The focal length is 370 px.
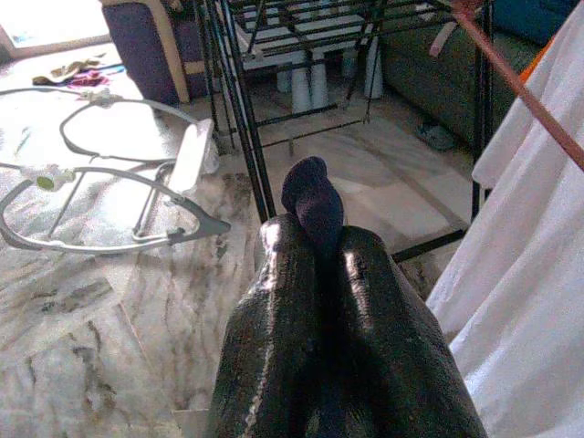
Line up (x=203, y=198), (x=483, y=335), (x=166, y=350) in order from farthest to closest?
(x=203, y=198) > (x=166, y=350) > (x=483, y=335)

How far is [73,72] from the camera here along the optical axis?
5.644 feet

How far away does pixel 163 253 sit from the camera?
97.7 centimetres

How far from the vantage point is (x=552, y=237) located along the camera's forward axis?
376mm

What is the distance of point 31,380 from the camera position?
0.753 m

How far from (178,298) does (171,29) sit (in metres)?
0.970

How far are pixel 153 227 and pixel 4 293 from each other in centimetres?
38.0

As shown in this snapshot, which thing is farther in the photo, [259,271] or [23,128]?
[23,128]

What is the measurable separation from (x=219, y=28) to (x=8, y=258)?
84.5 centimetres

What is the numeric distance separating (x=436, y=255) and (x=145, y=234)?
0.786m

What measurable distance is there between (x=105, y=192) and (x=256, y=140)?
69.3cm

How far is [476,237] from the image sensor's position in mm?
531

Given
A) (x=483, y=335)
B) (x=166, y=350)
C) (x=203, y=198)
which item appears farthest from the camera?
(x=203, y=198)

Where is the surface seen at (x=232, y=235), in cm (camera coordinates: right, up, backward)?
(-17.3, -4.5, -101.3)

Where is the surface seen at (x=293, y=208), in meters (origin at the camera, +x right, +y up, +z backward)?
(0.000, 0.002, -0.084)

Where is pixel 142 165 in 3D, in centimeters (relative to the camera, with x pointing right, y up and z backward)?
(-51.5, 18.2, -124.2)

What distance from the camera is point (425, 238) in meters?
0.987

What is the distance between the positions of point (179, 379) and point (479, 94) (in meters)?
0.894

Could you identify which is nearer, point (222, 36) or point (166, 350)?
point (222, 36)

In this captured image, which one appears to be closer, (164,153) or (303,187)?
(303,187)

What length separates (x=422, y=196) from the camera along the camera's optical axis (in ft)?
3.616

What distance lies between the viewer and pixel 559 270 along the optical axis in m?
0.367

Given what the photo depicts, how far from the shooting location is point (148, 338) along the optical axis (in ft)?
2.665
